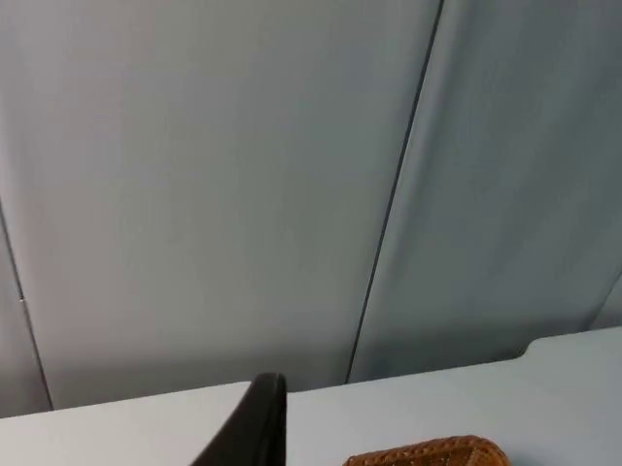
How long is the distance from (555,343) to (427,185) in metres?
0.371

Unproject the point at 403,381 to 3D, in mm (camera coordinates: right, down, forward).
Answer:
(120, 185, 804)

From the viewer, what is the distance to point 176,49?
1.726 feet

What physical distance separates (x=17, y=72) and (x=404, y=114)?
364 millimetres

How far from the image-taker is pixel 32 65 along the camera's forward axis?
505 millimetres

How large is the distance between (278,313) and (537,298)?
390 mm

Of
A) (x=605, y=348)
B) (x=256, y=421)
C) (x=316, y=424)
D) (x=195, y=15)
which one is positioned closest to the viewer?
(x=256, y=421)

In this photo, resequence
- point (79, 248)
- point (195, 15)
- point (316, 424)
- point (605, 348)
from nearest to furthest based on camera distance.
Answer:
1. point (195, 15)
2. point (79, 248)
3. point (316, 424)
4. point (605, 348)

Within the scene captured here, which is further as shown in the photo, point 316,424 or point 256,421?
point 316,424

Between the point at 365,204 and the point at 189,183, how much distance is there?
0.667 feet

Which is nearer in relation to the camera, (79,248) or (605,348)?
(79,248)

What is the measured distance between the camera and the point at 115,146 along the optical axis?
1.861 ft

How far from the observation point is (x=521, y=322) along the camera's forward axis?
90.2cm

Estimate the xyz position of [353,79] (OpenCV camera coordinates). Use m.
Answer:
(0.038, -0.162, 0.586)

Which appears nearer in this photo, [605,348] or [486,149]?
[486,149]

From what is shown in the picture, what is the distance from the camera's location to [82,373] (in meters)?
0.741

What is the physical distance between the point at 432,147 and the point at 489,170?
0.087 metres

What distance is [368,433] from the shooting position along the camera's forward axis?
0.732 metres

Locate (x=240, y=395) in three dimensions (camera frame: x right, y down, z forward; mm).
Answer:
(-94, 193, 759)

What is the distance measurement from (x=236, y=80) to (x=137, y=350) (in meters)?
0.370

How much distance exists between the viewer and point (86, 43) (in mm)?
505

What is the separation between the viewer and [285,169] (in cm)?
63.1

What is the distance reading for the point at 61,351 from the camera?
71.1 centimetres
